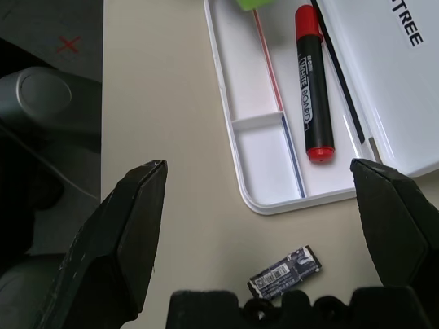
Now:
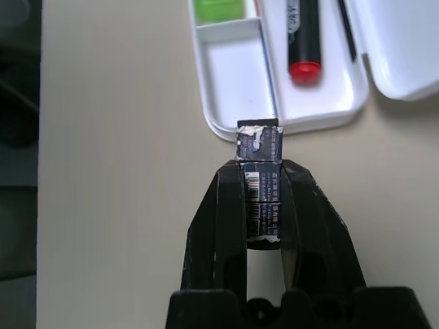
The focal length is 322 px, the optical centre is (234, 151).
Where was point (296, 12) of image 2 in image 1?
[309, 106]
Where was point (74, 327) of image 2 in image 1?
out of view
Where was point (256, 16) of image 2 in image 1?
[279, 110]
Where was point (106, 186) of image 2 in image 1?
[157, 258]
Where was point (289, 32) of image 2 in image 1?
[305, 122]
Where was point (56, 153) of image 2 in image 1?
hidden
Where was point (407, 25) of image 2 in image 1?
[403, 117]
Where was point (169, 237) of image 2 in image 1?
hidden
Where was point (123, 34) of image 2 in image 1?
[168, 126]
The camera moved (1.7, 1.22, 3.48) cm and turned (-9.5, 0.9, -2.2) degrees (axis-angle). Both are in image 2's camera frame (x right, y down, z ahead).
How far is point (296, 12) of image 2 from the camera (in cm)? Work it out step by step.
Same point in image 1: (309, 106)
Lens distortion: small
With the camera's turn undone = (309, 106) rotated by (9.5, -0.9, 2.2) degrees = (309, 53)
Disparity in y = 53 − 12 = 41 px
Pixels from centre = 53 − 151 = -98 px
Depth = (focal length × move down − pixels from centre × move ahead) ÷ disparity = (322 × 1.22 − (-98) × 3.48) ÷ 41 = (392.84 − (-341.04)) ÷ 41 = 733.88 ÷ 41 = 17.9 cm
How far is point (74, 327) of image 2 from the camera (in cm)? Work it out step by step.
Same point in image 1: out of view, so can't triangulate
Estimated depth ≈ 16.7 cm
